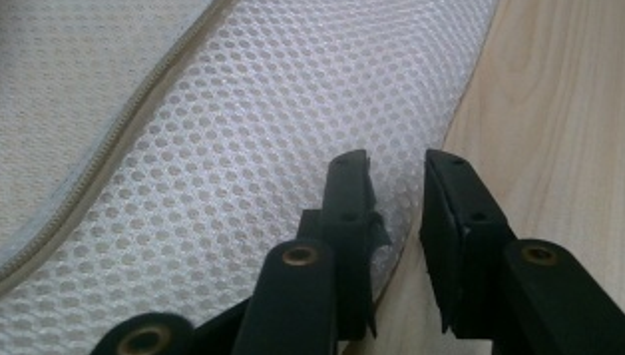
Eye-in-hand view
Need to know the nearer one: the point at (470, 122) or the point at (231, 284). the point at (231, 284)
Tell me how far into the scene the beige zipper seen at (130, 134) sits, measured from the camera. Round it. 0.12 m
is the point at (474, 200) further away than 0.04 m from cam
Yes or no? yes
Is it the case that the point at (118, 36) is closer to the camera than the point at (540, 20)? Yes or no? yes
For the point at (397, 210) and the point at (287, 20), whose distance to the camera is larger? the point at (287, 20)
Calculate the distance from the point at (540, 20) to the beige zipper seen at (130, 134). Round it. 0.15 m
